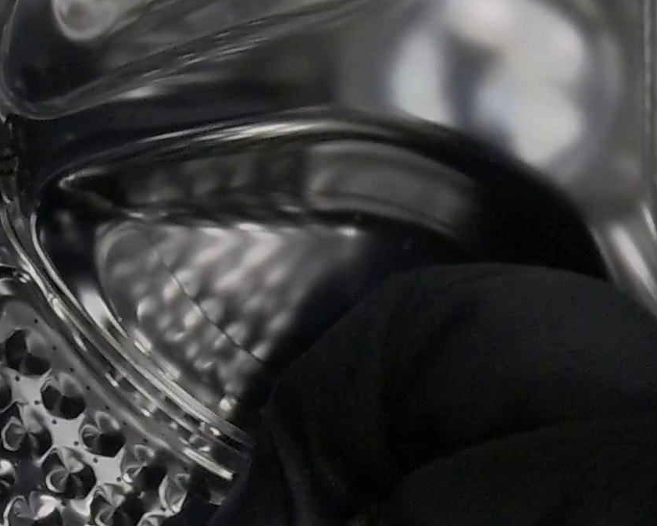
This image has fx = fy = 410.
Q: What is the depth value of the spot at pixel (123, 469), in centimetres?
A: 20.1 cm
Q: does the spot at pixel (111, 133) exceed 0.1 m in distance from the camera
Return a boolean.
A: true
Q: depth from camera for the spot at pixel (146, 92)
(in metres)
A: 0.165 m
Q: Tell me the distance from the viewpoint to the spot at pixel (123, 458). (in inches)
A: 8.1 in
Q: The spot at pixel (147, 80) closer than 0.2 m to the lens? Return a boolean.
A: true
